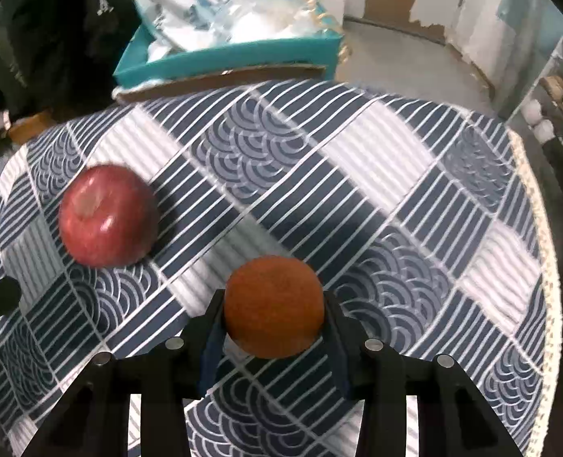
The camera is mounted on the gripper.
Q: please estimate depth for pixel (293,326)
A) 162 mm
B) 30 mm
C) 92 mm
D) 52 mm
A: C
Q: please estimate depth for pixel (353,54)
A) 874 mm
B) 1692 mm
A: A
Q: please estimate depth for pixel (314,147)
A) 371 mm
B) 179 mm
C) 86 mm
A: B
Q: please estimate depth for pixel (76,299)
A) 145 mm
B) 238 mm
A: A
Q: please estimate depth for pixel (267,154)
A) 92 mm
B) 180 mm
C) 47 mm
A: B
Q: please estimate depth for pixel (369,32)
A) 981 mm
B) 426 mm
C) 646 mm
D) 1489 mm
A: A
